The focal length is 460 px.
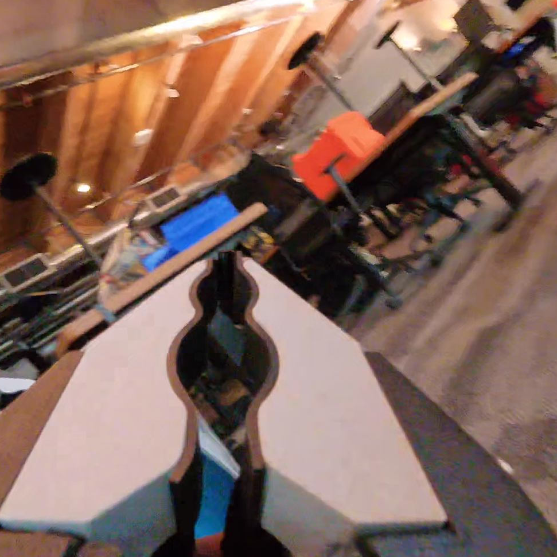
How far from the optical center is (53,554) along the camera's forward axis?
0.05m

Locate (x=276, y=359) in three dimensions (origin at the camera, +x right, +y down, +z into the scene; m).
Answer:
(-0.001, 0.017, 0.092)

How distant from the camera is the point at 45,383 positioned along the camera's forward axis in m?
0.08

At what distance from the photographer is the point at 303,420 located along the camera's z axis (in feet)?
0.26

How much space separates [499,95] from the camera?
13.205ft

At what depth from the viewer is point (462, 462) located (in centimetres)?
7.4

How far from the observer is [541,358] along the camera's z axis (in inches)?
43.00

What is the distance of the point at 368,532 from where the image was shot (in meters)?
0.06

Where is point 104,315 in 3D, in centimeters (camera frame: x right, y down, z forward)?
(-41.1, 9.4, 103.5)

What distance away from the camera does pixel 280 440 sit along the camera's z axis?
0.07 meters

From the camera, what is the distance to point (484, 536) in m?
0.06
